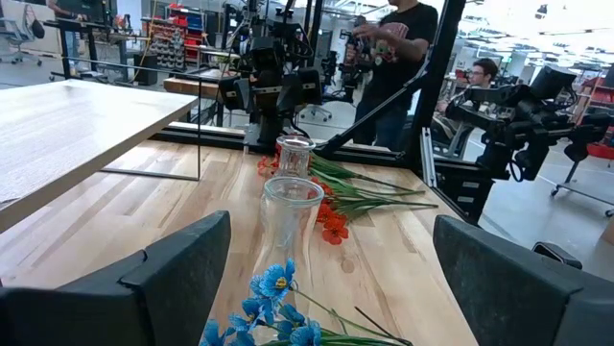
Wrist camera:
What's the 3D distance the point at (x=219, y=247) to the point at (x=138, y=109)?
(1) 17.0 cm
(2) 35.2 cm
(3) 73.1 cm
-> (2) 35.2 cm
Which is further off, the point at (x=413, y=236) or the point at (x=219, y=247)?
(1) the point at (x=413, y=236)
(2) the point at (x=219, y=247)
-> (1) the point at (x=413, y=236)
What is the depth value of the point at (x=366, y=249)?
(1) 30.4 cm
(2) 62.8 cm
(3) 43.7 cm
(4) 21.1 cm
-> (3) 43.7 cm
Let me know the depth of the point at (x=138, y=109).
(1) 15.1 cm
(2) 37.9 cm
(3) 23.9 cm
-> (2) 37.9 cm
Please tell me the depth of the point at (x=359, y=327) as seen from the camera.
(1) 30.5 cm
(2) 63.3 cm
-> (1) 30.5 cm
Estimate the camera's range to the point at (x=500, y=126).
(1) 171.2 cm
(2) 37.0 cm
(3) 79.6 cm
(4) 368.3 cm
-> (3) 79.6 cm
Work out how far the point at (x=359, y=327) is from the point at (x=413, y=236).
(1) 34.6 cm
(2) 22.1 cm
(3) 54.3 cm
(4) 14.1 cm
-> (2) 22.1 cm
